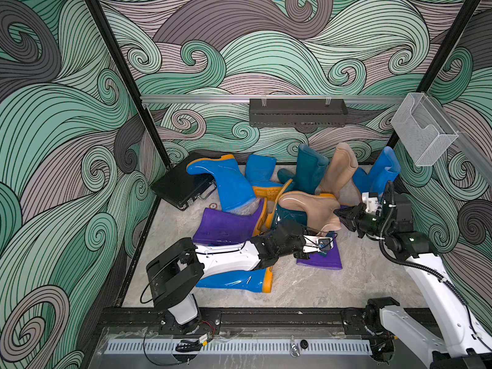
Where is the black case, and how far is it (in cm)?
(182, 188), 108.1 cm
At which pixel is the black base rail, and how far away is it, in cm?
(286, 319), 76.5 cm
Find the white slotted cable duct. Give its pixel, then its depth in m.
(111, 347), 0.707 m
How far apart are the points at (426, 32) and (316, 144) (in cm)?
59.5
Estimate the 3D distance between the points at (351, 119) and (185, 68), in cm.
76.3
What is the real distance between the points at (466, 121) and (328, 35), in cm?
55.5
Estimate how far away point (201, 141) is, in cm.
115.4
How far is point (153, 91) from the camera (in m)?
0.96
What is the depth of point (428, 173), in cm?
92.9
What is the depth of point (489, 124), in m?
0.68
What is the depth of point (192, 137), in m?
1.17
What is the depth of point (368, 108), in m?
1.03
